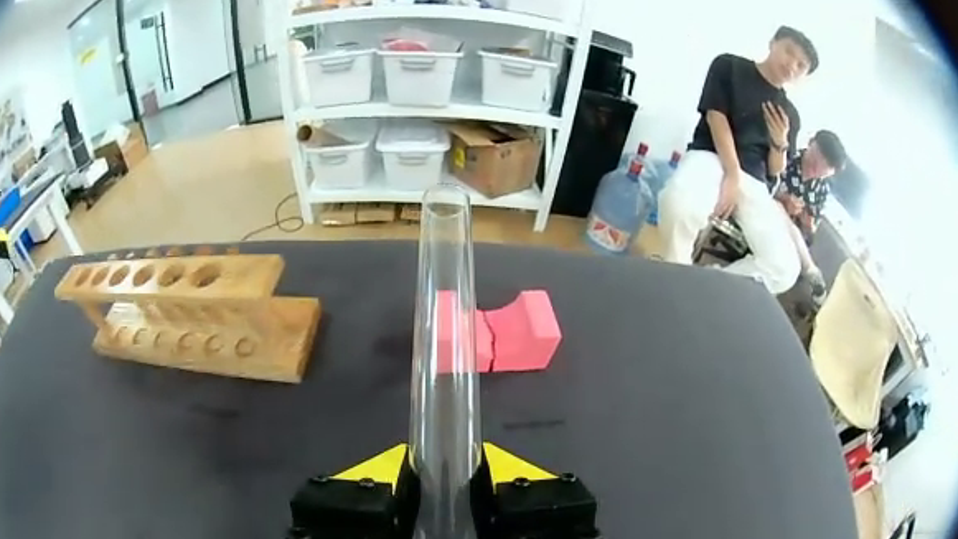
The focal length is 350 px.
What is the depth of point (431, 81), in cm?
104.2
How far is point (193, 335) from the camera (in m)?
0.213
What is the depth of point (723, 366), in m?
0.260
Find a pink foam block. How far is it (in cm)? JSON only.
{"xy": [526, 333], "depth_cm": 21.9}
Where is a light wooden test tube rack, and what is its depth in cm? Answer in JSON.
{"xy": [210, 315], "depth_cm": 19.6}
